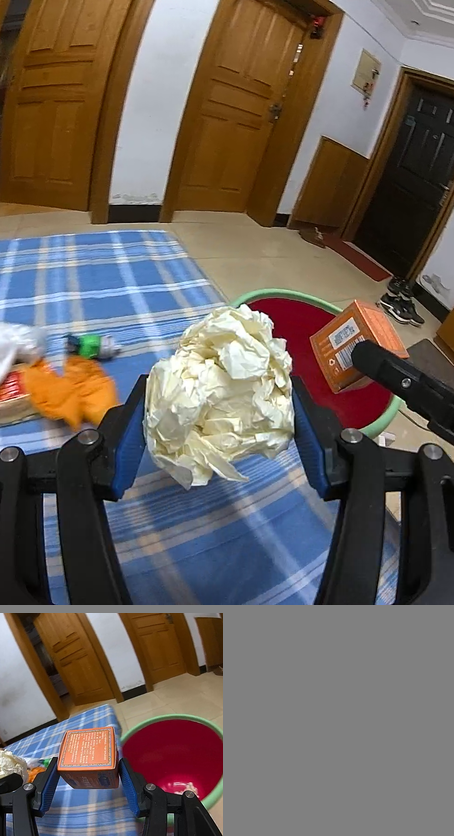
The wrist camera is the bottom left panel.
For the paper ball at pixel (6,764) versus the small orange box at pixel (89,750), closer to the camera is the small orange box.
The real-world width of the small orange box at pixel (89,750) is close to 1.9 in.
